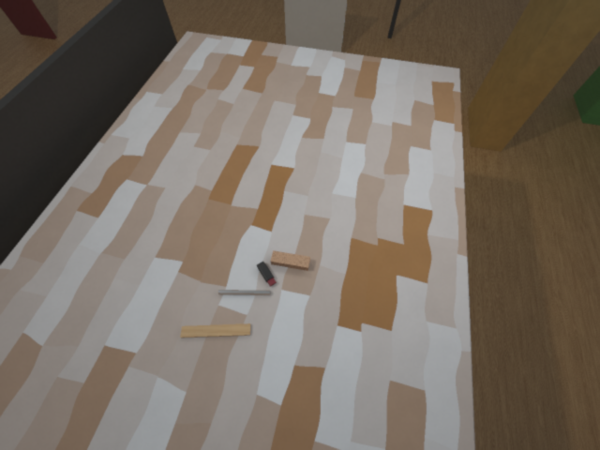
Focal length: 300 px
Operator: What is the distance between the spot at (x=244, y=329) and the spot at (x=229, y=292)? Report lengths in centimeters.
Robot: 6.5
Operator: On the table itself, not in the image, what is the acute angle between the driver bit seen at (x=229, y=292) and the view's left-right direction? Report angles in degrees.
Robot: 1
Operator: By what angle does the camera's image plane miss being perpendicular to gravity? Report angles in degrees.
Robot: 30
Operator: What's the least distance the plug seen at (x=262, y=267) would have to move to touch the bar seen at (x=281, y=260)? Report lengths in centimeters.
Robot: 0.8
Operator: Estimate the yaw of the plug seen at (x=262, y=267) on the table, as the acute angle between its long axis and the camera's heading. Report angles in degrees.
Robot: 33
